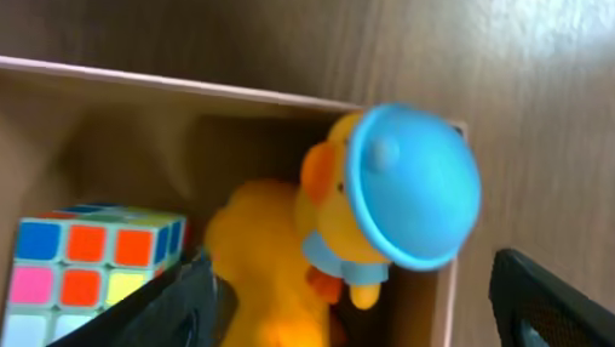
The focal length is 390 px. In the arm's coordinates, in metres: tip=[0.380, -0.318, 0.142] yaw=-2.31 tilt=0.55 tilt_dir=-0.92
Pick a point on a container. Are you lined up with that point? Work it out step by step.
Container: at (87, 134)
Spot straight below the gripper: (328, 206)
Error right in the image ≈ -0.138 m
Error up in the image ≈ 0.042 m
Image right, in the arm's axes = (cos(yaw), sin(yaw)) = (cos(-2.31), sin(-2.31)) = (-0.674, -0.739)
Image up, in the arm's axes = (-sin(yaw), cos(yaw)) = (0.739, -0.674)
Move = error right * image right + error up * image up = -0.138 * (-0.674, -0.739) + 0.042 * (0.739, -0.674) = (0.124, 0.074) m
Target = tip + move = (0.380, -0.318) + (0.124, 0.074) = (0.504, -0.244) m
Distance to move = sqrt(0.124^2 + 0.074^2) = 0.144 m
Lined up (within 0.02 m)? 0.144 >= 0.02, so no
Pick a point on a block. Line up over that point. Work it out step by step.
Block: at (34, 283)
Spot straight below the gripper: (328, 206)
Error right in the image ≈ -0.128 m
Error up in the image ≈ -0.026 m
Image right, in the arm's axes = (cos(yaw), sin(yaw)) = (cos(-2.31), sin(-2.31)) = (-0.674, -0.739)
Image up, in the arm's axes = (-sin(yaw), cos(yaw)) = (0.739, -0.674)
Move = error right * image right + error up * image up = -0.128 * (-0.674, -0.739) + (-0.026) * (0.739, -0.674) = (0.067, 0.112) m
Target = tip + move = (0.380, -0.318) + (0.067, 0.112) = (0.447, -0.206) m
Distance to move = sqrt(0.067^2 + 0.112^2) = 0.131 m
Lined up to begin with (within 0.02 m)? 0.131 >= 0.02, so no
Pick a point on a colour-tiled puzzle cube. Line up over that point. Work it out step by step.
Colour-tiled puzzle cube: at (96, 246)
Spot straight below the gripper: (328, 206)
Error right in the image ≈ -0.104 m
Error up in the image ≈ -0.011 m
Image right, in the arm's axes = (cos(yaw), sin(yaw)) = (cos(-2.31), sin(-2.31)) = (-0.674, -0.739)
Image up, in the arm's axes = (-sin(yaw), cos(yaw)) = (0.739, -0.674)
Move = error right * image right + error up * image up = -0.104 * (-0.674, -0.739) + (-0.011) * (0.739, -0.674) = (0.062, 0.084) m
Target = tip + move = (0.380, -0.318) + (0.062, 0.084) = (0.442, -0.234) m
Distance to move = sqrt(0.062^2 + 0.084^2) = 0.104 m
Lined up to begin with (within 0.02 m)? 0.104 >= 0.02, so no
